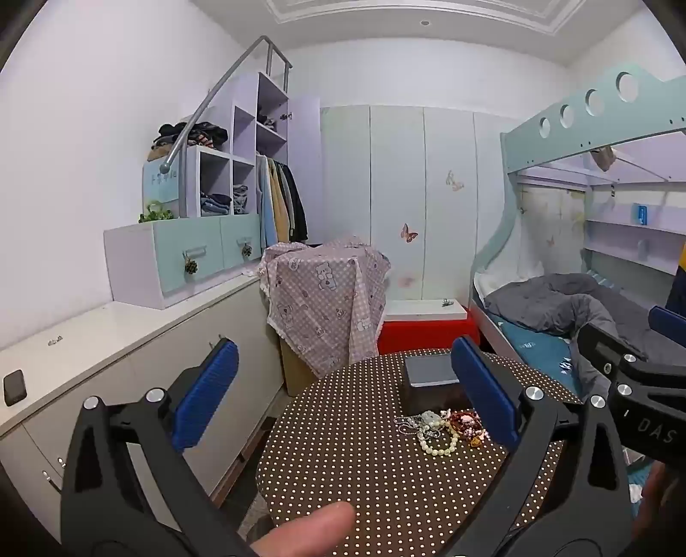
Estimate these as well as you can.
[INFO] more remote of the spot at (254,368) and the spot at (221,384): spot at (254,368)
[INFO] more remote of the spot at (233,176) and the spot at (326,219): spot at (326,219)
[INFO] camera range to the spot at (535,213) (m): 1.6
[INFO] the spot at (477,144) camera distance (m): 1.6
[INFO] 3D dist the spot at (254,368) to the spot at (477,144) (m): 2.0
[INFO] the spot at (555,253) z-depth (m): 1.7
